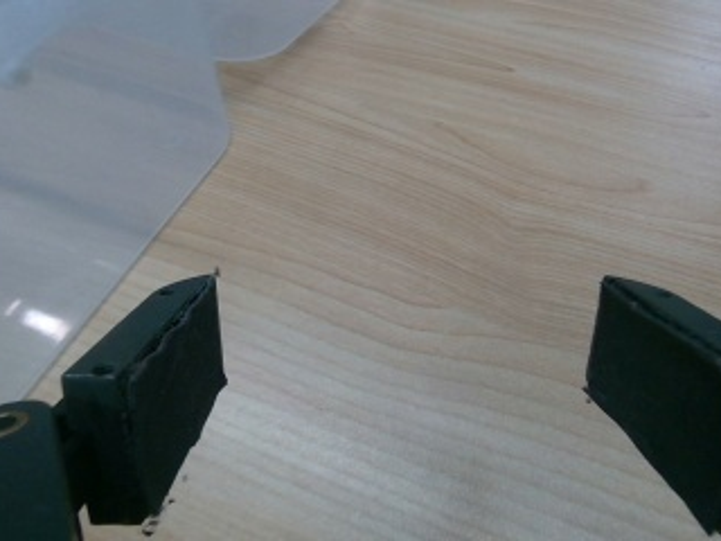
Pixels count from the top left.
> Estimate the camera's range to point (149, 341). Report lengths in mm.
73 millimetres.
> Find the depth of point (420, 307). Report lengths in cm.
18.3 centimetres.
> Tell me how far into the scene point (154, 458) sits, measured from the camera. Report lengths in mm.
72 millimetres.
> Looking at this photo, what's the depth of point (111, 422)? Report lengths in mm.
65 millimetres.
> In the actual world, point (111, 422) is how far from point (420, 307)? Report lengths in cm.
13.0 centimetres.
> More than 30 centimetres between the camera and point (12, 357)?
No.
